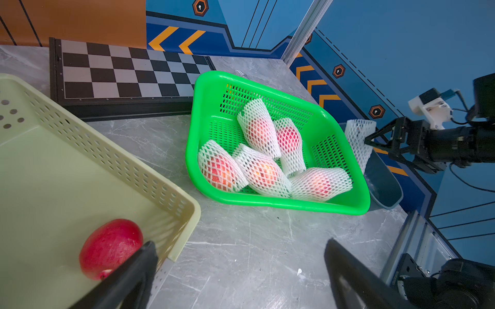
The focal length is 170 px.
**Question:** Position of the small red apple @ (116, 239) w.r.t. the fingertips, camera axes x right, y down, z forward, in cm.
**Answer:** (-13.8, 4.0, 9.5)

